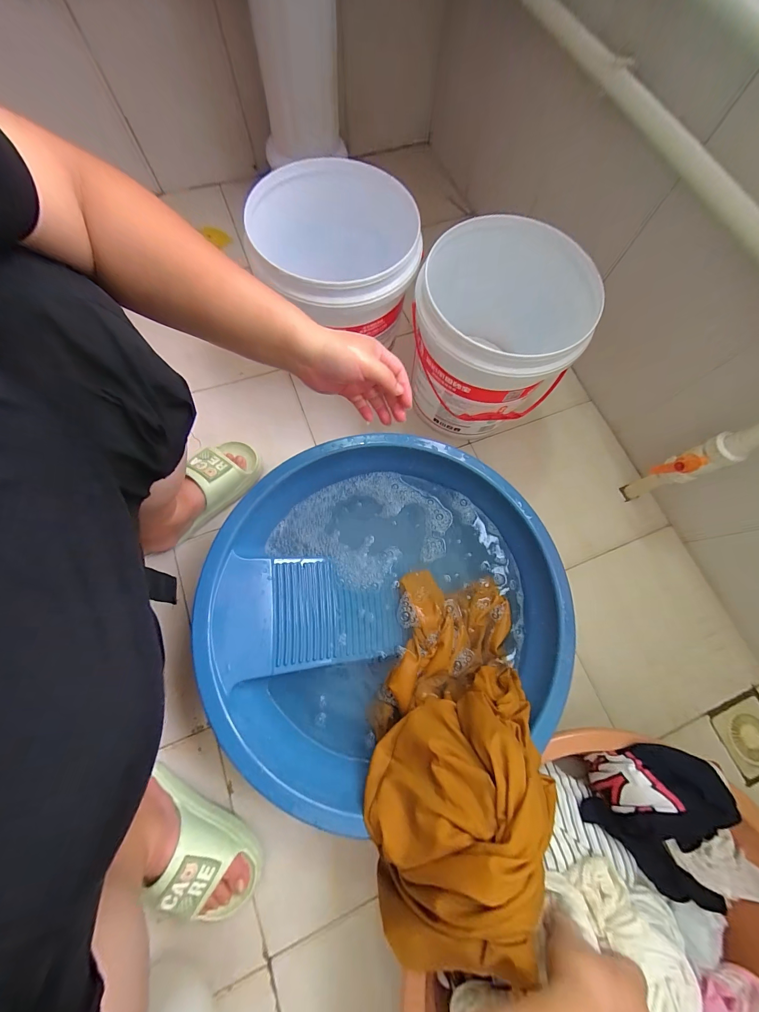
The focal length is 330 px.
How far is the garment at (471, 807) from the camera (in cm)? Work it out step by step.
Opposite edges: (479, 581), (445, 972)
Actual size ≈ 49.6 cm
Size in the image = √((479 − 445)² + (972 − 581)²) = 392 px
Distance = focal length × actual size / size in the image = 330 × 49.6 / 392 = 41.8 cm
